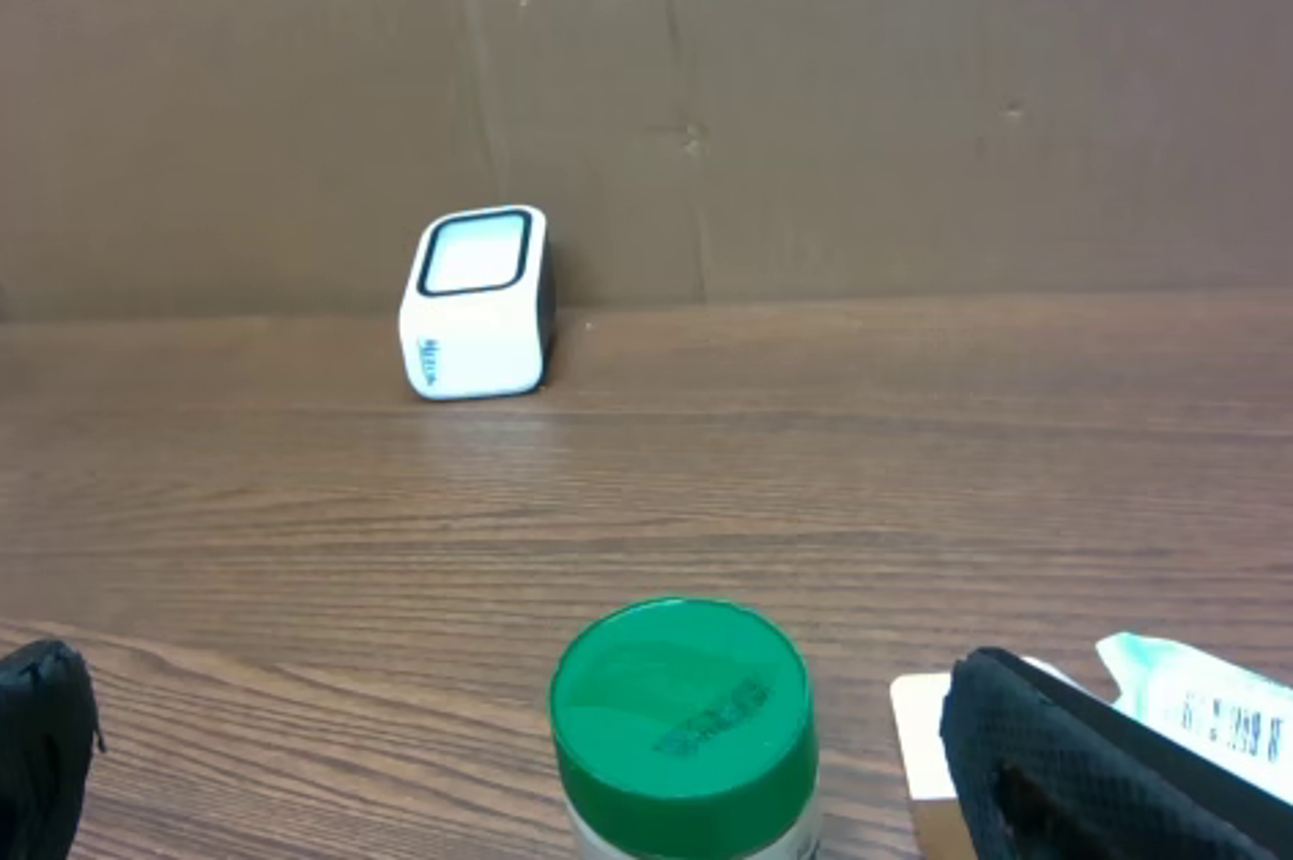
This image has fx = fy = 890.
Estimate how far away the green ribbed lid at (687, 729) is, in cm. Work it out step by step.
Actual size ≈ 6.1 cm
Endpoints: (554, 729), (812, 729)
Apparent size = 812 − 554 = 258 px
Distance = focal length × actual size / apparent size = 890 × 6.1 / 258 = 21.0 cm
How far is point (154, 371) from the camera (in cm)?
72.4
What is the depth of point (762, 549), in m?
0.387
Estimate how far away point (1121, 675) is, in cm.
23.5
